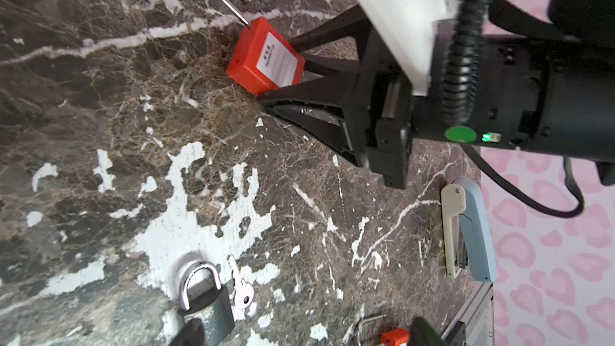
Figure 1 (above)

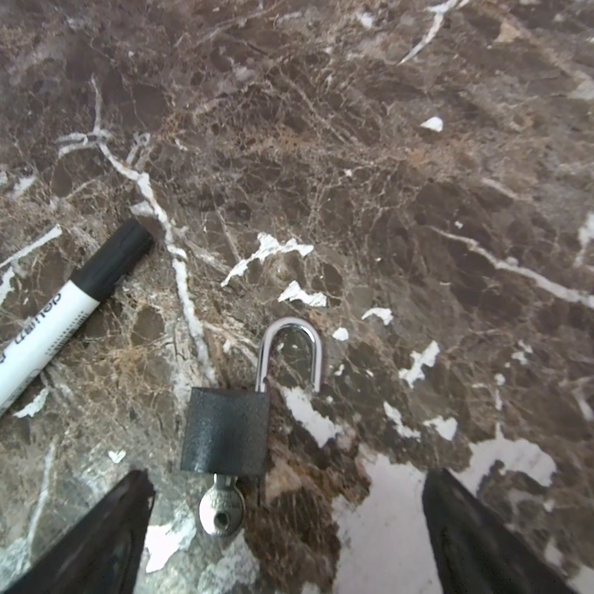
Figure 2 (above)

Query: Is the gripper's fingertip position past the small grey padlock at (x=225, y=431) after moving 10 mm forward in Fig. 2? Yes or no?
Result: no
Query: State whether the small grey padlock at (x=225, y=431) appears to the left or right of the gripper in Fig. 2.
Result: left
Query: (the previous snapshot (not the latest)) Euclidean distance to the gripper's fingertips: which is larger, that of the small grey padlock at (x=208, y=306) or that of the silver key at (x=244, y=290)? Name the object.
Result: the silver key
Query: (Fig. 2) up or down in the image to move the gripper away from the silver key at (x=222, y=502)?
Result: up
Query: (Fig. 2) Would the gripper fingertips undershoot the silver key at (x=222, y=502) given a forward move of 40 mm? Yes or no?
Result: no
